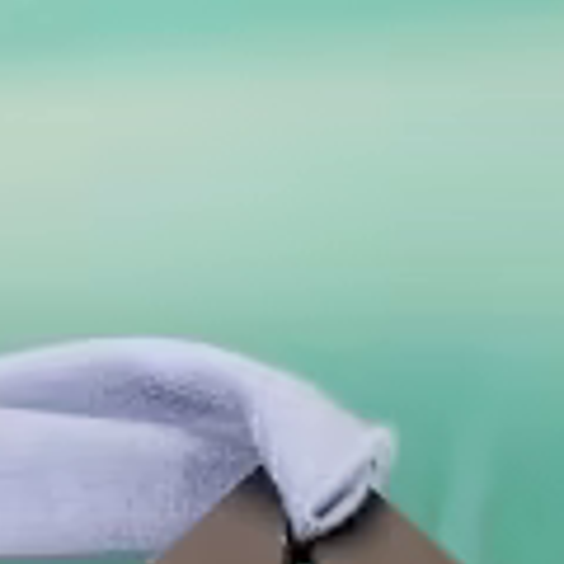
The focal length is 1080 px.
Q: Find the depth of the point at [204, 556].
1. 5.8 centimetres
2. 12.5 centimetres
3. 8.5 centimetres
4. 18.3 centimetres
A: 2.
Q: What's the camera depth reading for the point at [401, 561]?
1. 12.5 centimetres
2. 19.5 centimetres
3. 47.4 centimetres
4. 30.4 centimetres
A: 1.
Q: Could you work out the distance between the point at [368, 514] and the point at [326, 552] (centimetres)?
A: 1.1 centimetres.
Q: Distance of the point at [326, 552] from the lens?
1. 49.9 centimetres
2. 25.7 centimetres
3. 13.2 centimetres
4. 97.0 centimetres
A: 3.
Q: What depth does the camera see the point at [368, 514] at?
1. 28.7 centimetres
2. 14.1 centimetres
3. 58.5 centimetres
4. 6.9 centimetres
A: 2.
